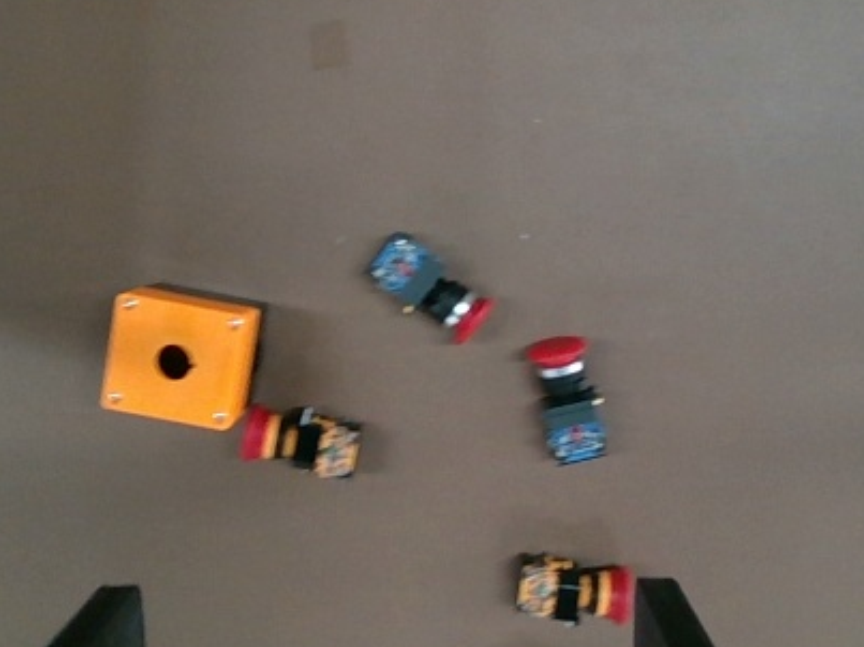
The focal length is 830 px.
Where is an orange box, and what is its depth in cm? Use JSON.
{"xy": [185, 345], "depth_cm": 49.3}
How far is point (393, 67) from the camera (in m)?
0.54
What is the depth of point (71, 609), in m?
0.58
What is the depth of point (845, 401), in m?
0.56
